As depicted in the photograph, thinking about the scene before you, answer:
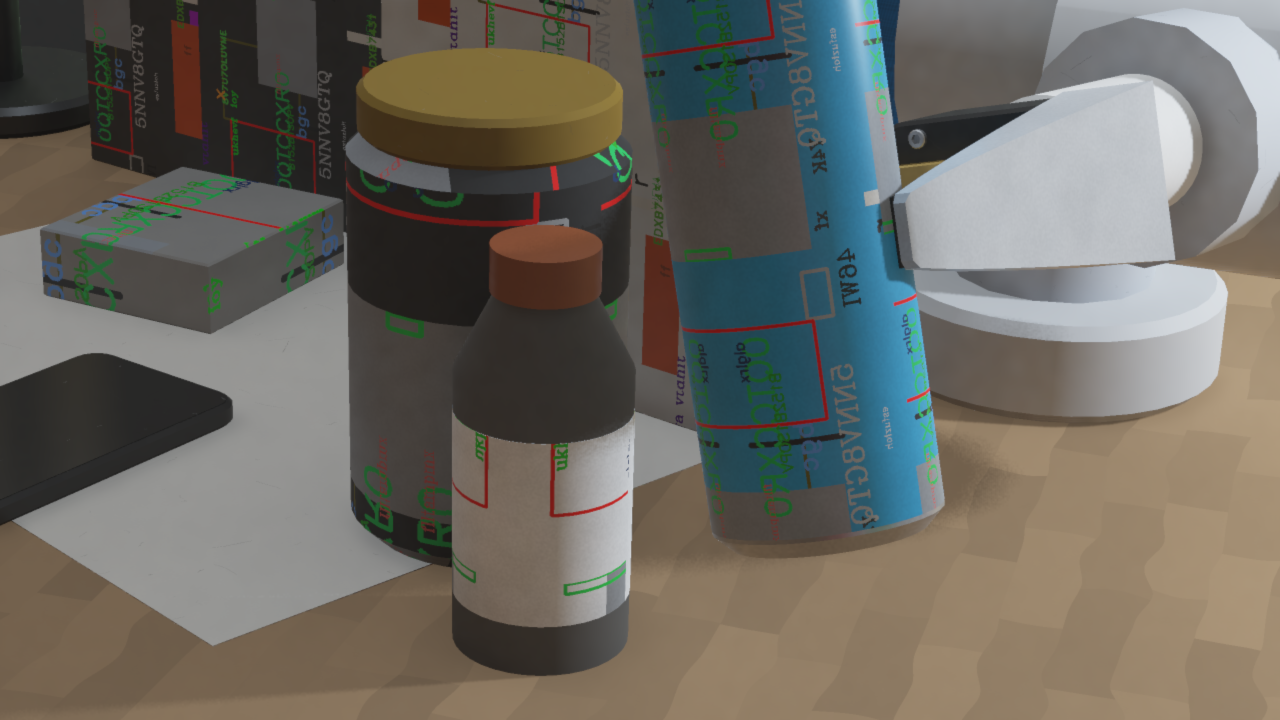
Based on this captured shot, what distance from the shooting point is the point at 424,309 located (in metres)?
0.746

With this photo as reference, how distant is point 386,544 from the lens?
0.792 metres

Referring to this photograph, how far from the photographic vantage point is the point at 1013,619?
0.761 metres

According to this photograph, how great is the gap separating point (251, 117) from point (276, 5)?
0.051m

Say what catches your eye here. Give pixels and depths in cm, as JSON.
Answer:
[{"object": "box", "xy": [192, 249], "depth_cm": 95.0}]

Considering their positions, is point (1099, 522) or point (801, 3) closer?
point (801, 3)

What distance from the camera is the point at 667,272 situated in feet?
2.838

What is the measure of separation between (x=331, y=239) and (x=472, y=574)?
31.2 centimetres

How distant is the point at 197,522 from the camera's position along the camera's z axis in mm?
804

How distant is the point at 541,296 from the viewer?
2.267 feet

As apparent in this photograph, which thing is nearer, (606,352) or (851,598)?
(606,352)

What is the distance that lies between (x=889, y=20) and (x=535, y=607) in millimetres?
392

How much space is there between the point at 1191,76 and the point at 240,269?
1.207ft

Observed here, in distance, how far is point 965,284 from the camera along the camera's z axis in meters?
0.915

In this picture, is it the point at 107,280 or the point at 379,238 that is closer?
the point at 379,238

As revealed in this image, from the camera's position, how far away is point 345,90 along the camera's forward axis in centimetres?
102.7

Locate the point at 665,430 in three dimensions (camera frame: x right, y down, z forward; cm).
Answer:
(0.8, 2.3, 87.9)

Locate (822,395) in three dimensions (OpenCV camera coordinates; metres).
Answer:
(0.039, 0.008, 0.570)
